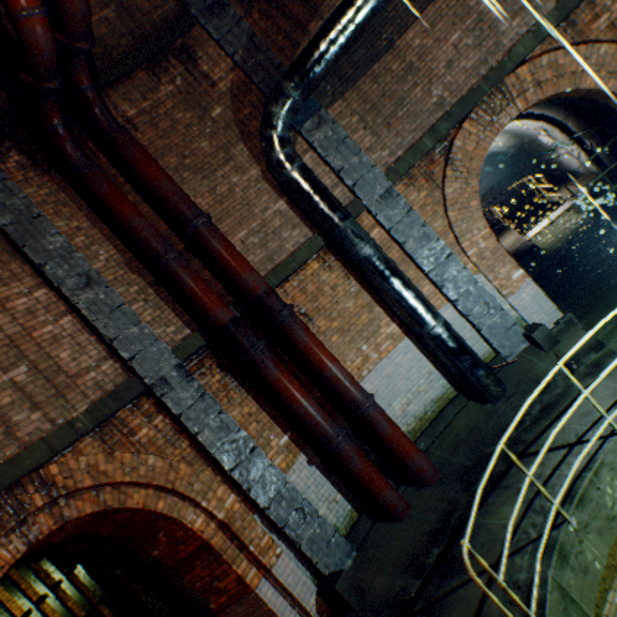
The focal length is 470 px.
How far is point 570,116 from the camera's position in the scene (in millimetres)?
14103

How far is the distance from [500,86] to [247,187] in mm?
5112

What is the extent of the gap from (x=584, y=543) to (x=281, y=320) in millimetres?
5253

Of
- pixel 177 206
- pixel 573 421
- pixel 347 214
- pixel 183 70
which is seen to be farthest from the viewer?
pixel 183 70

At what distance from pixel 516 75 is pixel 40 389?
9478 mm

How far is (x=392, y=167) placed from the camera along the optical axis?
947cm

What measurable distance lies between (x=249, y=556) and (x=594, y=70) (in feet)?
32.6

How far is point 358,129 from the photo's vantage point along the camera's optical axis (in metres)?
9.59

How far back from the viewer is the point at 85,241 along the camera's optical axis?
26.0ft

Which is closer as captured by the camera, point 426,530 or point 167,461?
point 167,461

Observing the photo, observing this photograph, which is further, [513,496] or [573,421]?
[573,421]

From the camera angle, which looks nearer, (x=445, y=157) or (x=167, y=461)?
(x=167, y=461)

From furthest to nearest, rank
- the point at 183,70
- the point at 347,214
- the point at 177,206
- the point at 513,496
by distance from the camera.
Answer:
the point at 183,70
the point at 347,214
the point at 177,206
the point at 513,496

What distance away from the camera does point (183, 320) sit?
808 cm

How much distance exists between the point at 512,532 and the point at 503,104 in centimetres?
746

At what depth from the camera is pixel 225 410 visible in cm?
770

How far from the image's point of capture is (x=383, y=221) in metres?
9.37

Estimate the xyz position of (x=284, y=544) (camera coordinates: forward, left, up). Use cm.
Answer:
(706, 37, -365)

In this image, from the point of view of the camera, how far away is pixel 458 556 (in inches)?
247

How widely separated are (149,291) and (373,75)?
19.9 feet

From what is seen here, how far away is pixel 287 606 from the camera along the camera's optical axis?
21.7ft

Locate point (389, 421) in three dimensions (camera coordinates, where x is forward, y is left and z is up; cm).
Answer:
(812, -142, -201)

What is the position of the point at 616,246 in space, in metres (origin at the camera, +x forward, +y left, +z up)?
(12.25, -8.07, 1.60)
